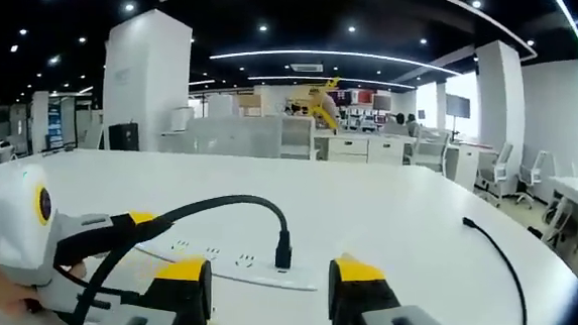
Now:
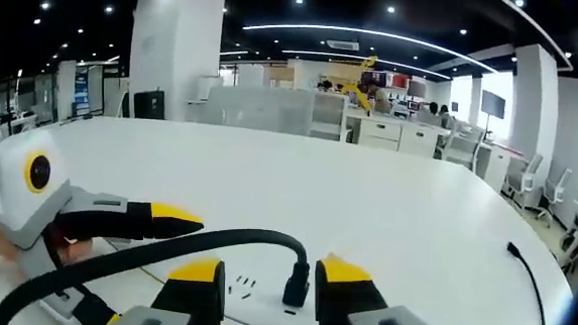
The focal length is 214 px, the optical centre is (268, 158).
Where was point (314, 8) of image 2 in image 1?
[277, 34]
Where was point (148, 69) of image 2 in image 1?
[122, 101]
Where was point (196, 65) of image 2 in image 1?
[167, 96]
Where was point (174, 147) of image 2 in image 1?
[162, 175]
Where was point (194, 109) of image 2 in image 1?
[167, 140]
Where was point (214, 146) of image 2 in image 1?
[197, 172]
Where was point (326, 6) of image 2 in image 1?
[289, 31]
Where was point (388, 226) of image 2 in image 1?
[350, 216]
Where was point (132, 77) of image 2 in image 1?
[105, 109]
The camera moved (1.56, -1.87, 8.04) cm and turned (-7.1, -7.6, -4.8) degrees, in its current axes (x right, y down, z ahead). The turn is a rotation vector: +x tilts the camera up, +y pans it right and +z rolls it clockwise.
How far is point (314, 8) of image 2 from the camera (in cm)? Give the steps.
Match in image 1: (277, 34)
Lens distortion: too large to triangulate
Depth by eye ≈ 354.0 cm
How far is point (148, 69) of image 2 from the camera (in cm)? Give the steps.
Match in image 1: (122, 101)
Lens distortion: too large to triangulate
Depth by eye ≈ 250.0 cm
